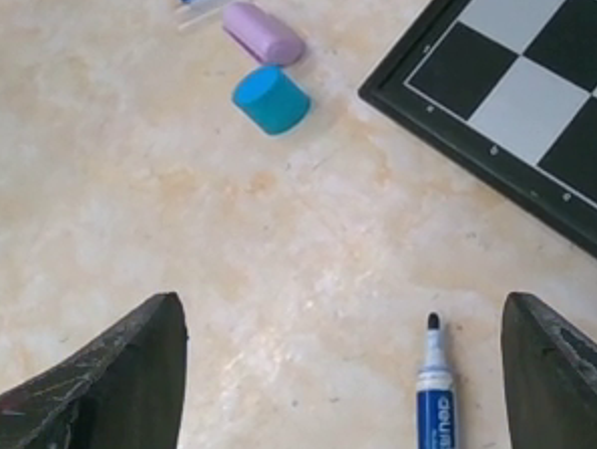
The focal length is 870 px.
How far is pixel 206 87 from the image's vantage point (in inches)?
17.54

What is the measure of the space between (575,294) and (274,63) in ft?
0.594

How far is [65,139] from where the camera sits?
1.571 ft

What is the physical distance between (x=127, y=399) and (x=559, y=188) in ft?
0.791

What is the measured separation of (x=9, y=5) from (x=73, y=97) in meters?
0.103

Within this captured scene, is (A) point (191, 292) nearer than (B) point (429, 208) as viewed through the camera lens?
No

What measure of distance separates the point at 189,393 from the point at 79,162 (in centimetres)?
15.1

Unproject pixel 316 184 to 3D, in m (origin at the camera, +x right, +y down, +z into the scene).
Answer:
(0.009, -0.018, 0.393)

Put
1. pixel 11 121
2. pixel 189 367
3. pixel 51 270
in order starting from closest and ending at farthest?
pixel 189 367
pixel 51 270
pixel 11 121

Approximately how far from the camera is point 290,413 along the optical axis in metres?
0.360

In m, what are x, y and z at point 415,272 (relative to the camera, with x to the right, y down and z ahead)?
(0.048, 0.020, 0.356)

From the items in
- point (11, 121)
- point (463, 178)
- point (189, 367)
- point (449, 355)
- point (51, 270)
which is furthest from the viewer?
point (11, 121)

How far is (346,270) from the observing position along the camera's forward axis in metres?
0.371

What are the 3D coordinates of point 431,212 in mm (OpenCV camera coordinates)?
(56, -5, 362)

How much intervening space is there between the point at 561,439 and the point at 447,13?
290 mm

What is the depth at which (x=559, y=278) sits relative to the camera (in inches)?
12.86

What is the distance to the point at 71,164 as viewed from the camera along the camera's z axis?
0.470 m

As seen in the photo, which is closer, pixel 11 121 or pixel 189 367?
pixel 189 367

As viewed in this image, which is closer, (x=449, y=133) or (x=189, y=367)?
(x=449, y=133)

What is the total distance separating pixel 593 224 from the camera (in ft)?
1.006

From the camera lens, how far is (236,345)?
38.3 cm

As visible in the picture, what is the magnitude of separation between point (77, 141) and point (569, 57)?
0.265m

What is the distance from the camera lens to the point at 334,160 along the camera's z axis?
0.393 metres
